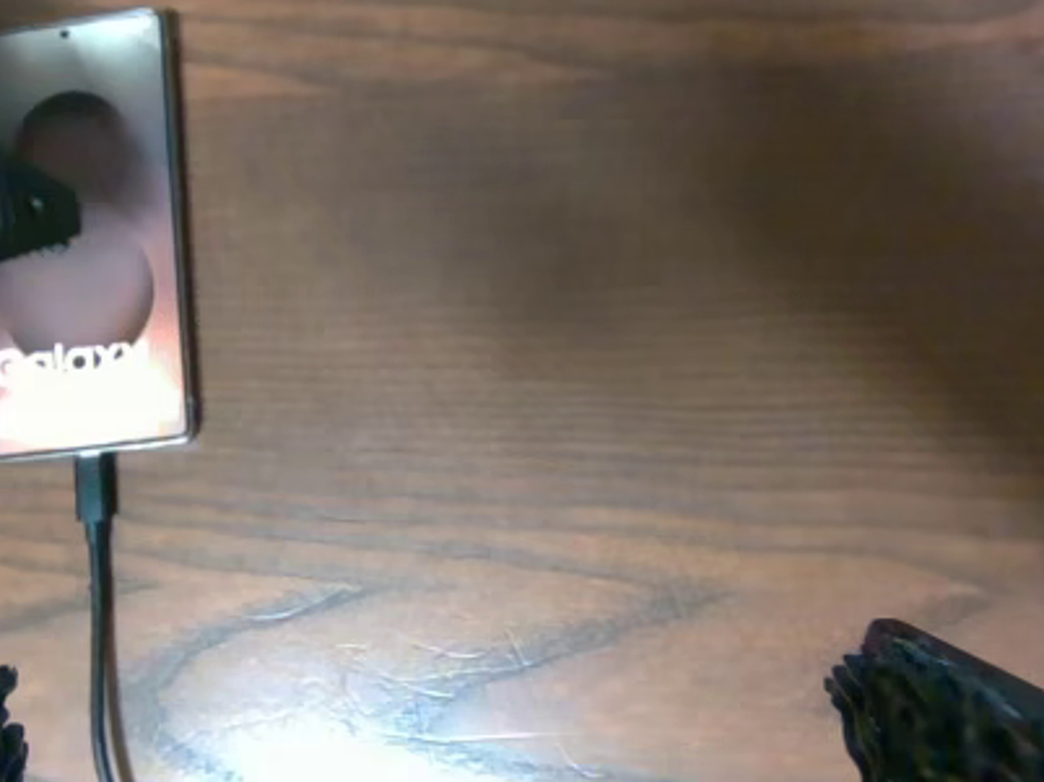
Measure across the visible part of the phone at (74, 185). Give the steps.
Real span ≈ 16.6 cm
Endpoints: (65, 24), (91, 449)
Span in the image = √((91 - 65)² + (449 - 24)²) = 426 px
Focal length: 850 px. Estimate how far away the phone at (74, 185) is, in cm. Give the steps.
Distance from the camera = focal length · real span / span in the image = 850 · 16.6 / 426 = 33.1 cm
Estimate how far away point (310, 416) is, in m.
0.297
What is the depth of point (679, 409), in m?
0.283
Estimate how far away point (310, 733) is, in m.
0.283
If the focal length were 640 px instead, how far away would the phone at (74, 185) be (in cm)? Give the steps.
Distance from the camera = focal length · real span / span in the image = 640 · 16.6 / 426 = 24.9 cm
